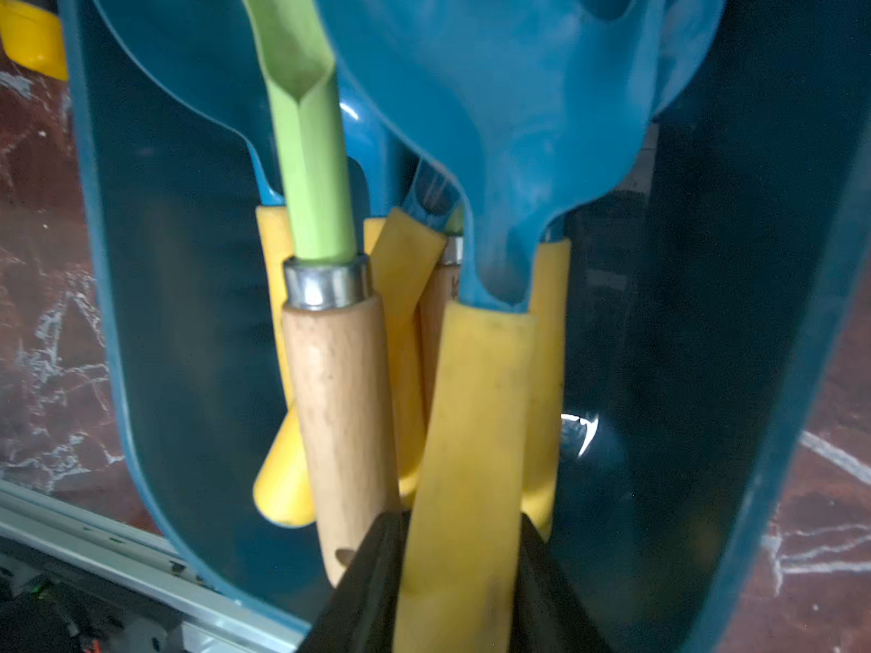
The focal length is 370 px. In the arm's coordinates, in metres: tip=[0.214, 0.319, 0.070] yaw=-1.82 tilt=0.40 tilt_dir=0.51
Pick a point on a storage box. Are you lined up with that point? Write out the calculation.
Storage box: pixel (727, 338)
Where the gripper would land: (491, 425)
Error right in the image ≈ 0.060 m
Error up in the image ≈ 0.049 m
Image right, in the arm's axes = (cos(yaw), sin(yaw)) = (cos(-1.82), sin(-1.82)) = (-0.247, -0.969)
Image up, in the arm's axes = (-sin(yaw), cos(yaw)) = (0.969, -0.247)
Move = error right × image right + error up × image up = 0.060 × (-0.247, -0.969) + 0.049 × (0.969, -0.247) = (0.033, -0.070) m
Goal = tip + move = (0.214, 0.319) + (0.033, -0.070) = (0.247, 0.249) m
Length of the move = √(0.033² + (-0.070)²) = 0.077 m
Lined up (within 0.02 m)? 0.077 ≥ 0.02, so no
